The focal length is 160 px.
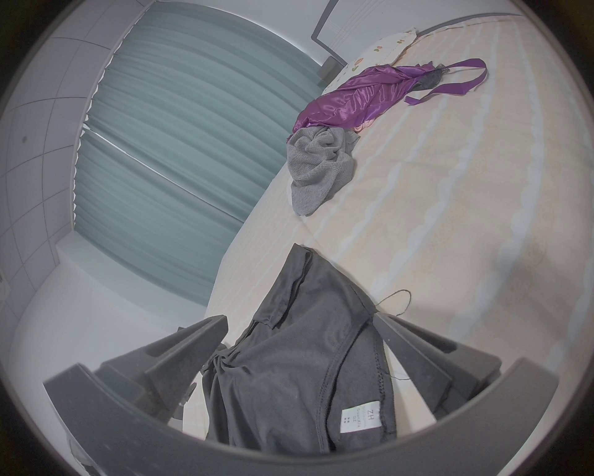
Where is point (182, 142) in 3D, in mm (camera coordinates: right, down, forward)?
(-1048, -878, 1135)

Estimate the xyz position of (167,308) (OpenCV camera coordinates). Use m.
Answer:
(-1.826, 0.992, 1.781)

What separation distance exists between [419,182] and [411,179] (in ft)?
0.045

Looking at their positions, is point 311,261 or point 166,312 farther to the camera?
point 166,312

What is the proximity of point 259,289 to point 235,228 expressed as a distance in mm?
1430

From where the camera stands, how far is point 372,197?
0.661 feet

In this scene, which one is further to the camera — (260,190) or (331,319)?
(260,190)

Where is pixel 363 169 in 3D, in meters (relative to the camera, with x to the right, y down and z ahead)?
(0.114, -0.117, 0.249)

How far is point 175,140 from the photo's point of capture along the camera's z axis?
43.71 inches

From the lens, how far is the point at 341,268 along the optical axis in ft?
0.632

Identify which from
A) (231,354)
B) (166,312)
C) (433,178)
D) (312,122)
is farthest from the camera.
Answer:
(166,312)

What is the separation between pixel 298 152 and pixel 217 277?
1179mm

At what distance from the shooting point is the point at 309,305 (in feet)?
0.653

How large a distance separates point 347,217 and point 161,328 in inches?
108.96

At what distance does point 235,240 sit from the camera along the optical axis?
1226 millimetres

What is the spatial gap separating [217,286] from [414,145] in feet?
3.553

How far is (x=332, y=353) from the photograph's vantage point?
136 mm

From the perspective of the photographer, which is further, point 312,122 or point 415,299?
point 312,122

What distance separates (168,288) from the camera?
1928mm

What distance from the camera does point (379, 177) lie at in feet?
0.678

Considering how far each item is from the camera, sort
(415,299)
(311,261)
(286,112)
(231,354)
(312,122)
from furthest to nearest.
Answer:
(286,112)
(312,122)
(231,354)
(311,261)
(415,299)

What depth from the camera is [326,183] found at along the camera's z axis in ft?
0.909

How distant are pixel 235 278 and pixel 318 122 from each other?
1.941 ft
